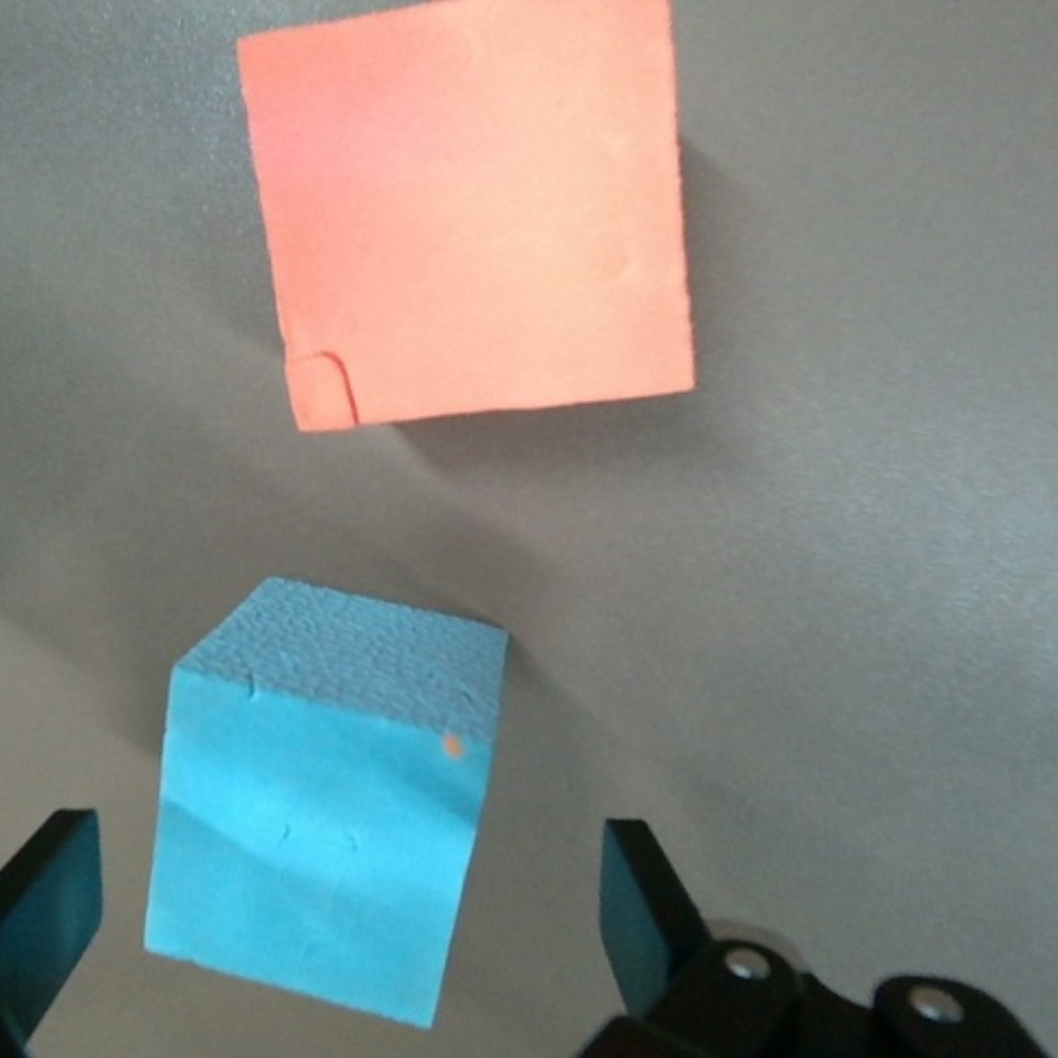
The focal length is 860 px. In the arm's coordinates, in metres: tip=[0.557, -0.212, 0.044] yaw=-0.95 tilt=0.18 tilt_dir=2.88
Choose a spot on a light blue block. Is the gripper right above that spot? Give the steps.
Light blue block: pixel (320, 829)
Where the gripper would land: (352, 861)
Offset right in the image ≈ -0.003 m
Offset up in the image ≈ 0.012 m
Image right, in the arm's axes = (cos(yaw), sin(yaw)) = (cos(-0.95), sin(-0.95)) = (0.582, -0.813)
Image up, in the arm's axes = (-sin(yaw), cos(yaw)) = (0.813, 0.582)
Move = offset right · image right + offset up · image up = -0.003 · (0.582, -0.813) + 0.012 · (0.813, 0.582) = (0.008, 0.009) m
Target = tip + move = (0.557, -0.212) + (0.008, 0.009) = (0.565, -0.203) m
Distance to move = √(0.008² + 0.009²) = 0.012 m
Lined up (within 0.02 m)? 0.012 < 0.02, so yes
